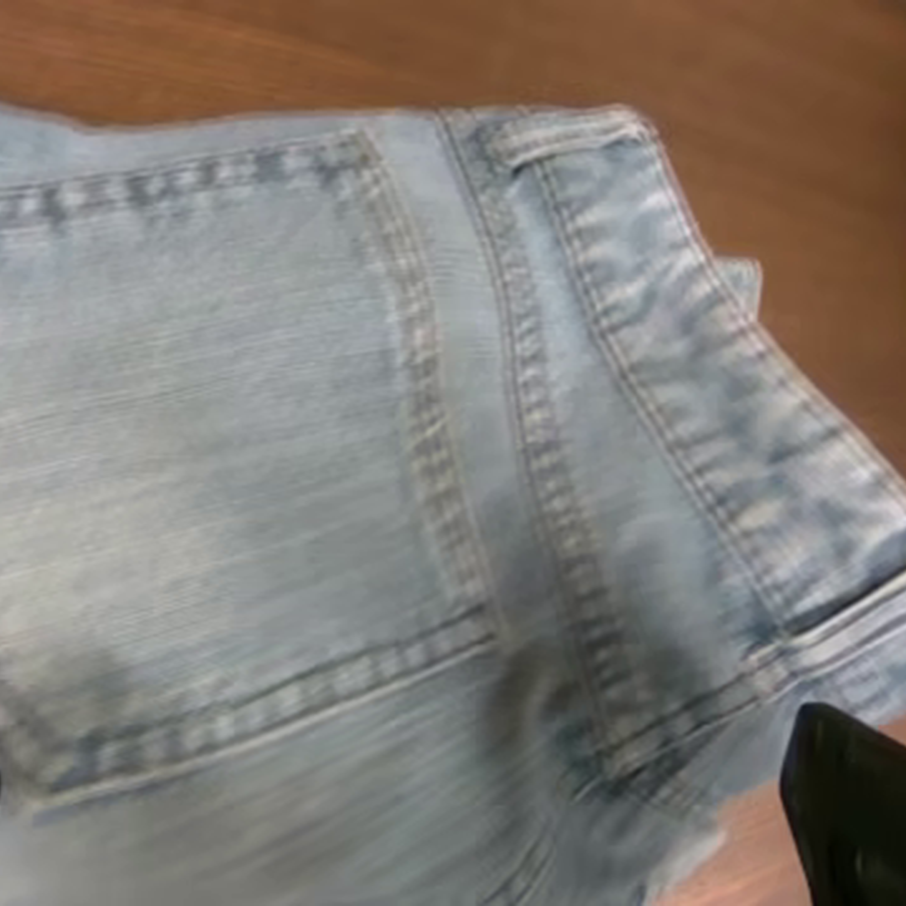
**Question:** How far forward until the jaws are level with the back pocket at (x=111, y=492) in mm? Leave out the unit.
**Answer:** 103

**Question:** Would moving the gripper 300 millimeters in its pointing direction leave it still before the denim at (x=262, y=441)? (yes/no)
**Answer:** no

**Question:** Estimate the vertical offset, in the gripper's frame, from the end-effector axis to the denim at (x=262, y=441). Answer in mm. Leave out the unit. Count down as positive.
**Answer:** 20

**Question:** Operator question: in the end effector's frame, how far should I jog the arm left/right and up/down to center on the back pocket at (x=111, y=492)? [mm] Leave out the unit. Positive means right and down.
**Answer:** -68, 23

